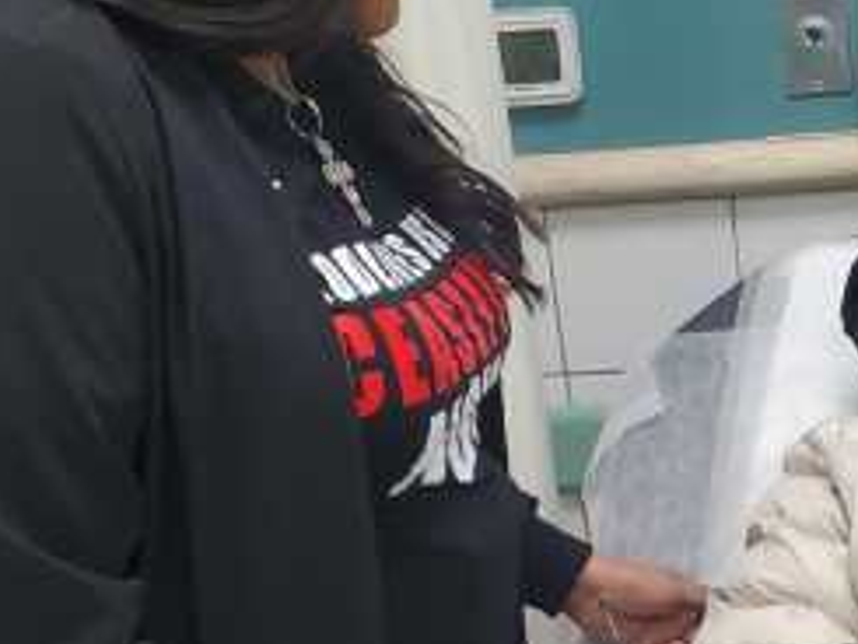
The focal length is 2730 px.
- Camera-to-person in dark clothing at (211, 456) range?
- 1.70 metres
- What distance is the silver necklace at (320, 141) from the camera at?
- 1.90 metres
